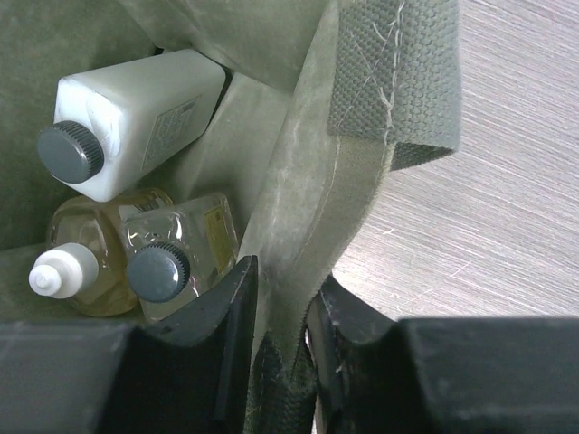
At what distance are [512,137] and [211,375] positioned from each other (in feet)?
1.35

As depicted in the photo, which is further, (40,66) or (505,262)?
(505,262)

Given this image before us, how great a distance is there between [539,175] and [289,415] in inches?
15.66

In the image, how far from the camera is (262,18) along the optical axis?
216 mm

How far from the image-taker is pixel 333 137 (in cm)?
12.0

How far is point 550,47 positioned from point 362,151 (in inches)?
15.09

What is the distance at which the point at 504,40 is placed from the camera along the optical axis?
1.167 feet

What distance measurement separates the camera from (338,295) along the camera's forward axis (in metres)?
0.10

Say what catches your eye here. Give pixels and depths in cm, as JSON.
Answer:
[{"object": "white bottle", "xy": [136, 122], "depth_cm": 21.8}]

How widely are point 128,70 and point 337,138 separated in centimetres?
18.8

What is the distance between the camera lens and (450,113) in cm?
9.7

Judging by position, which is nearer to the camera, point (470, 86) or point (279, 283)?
point (279, 283)

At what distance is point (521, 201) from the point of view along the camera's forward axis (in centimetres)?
37.9

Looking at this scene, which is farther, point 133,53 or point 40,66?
point 133,53

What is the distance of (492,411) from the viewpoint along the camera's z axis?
2.9cm

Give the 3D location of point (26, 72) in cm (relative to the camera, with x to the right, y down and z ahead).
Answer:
(-17.9, -10.3, 24.4)

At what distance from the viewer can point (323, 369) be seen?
84 millimetres

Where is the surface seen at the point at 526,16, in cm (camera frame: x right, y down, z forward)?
(24.2, -20.5, 35.3)
